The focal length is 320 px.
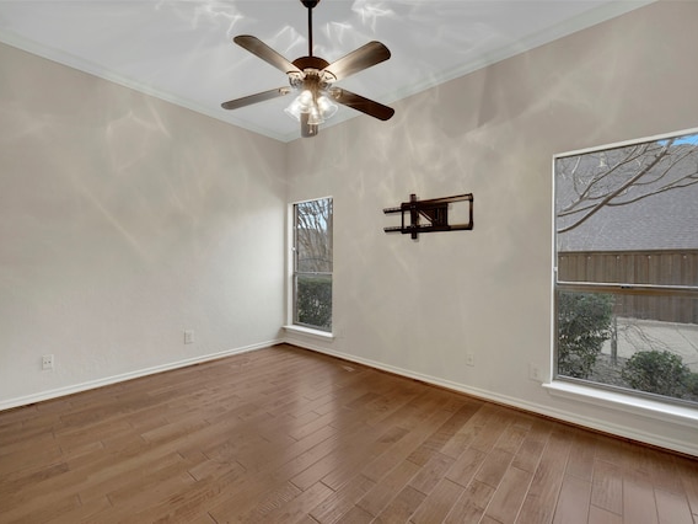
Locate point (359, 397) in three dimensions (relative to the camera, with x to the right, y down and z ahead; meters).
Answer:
(0.08, 1.21, 2.89)

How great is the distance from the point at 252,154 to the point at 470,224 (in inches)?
114

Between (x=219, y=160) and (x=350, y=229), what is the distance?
1806 mm

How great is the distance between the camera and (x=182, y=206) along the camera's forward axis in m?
3.56

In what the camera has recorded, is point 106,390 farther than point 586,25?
Yes

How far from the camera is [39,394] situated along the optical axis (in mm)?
2641

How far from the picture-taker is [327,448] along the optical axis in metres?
2.12

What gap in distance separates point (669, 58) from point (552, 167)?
0.85 meters

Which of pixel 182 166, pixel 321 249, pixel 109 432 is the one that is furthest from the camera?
pixel 321 249

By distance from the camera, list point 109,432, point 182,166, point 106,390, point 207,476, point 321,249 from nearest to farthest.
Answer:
1. point 207,476
2. point 109,432
3. point 106,390
4. point 182,166
5. point 321,249

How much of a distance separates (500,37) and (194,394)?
397 cm

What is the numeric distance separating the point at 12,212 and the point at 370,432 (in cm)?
329

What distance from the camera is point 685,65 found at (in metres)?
2.12

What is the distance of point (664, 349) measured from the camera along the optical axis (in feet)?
7.49

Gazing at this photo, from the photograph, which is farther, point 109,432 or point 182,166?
point 182,166

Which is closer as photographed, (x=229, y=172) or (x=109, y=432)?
(x=109, y=432)

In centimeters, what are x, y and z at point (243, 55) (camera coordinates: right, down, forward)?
(-92, -178, 277)

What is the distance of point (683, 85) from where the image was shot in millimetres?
2123

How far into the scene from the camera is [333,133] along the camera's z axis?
160 inches

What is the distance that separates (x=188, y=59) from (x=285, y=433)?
3.21m

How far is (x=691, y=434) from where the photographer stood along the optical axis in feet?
6.88

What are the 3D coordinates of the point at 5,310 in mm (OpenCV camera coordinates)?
(-2742, 387, 2475)

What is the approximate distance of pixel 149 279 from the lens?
331 cm
